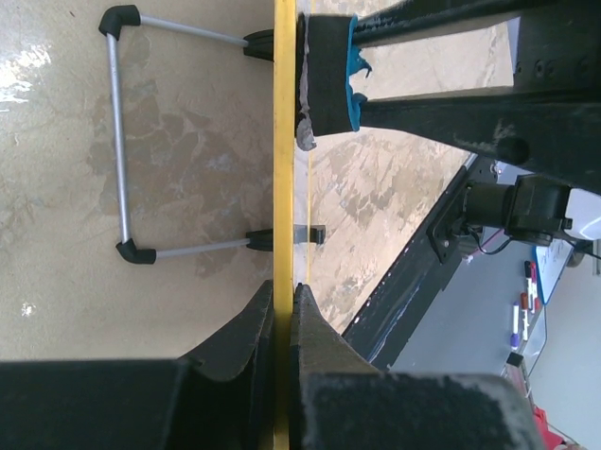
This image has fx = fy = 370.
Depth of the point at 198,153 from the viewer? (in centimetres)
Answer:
~26.8 cm
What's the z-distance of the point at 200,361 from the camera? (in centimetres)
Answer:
~7.1 cm
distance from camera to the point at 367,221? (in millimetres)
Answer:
~412 mm
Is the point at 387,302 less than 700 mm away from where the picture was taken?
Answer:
Yep
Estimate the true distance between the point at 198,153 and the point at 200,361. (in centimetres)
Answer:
~21.9 cm
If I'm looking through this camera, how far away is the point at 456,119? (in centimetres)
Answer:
~10.8 cm
